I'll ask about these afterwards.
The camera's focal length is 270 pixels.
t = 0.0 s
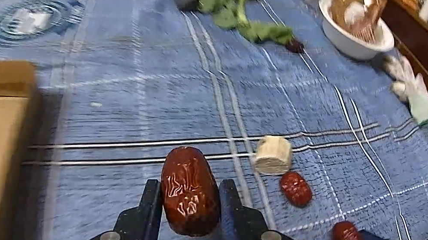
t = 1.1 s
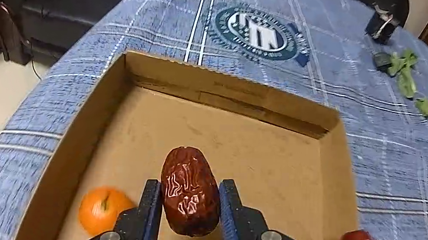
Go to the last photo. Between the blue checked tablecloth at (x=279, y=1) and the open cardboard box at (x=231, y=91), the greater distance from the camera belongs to the blue checked tablecloth.
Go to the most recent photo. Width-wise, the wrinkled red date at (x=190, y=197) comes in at 25 millimetres.
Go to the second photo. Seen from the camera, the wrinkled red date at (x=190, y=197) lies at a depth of 107 millimetres.
